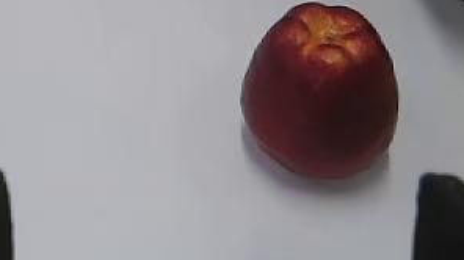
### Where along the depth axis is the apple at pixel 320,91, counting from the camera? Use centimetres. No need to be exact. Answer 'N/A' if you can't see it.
Along the camera's viewing axis, the apple at pixel 320,91 is 33 centimetres out.

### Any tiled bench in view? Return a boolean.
False

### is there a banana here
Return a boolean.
False

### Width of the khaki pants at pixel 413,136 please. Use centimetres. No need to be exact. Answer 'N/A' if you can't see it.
N/A

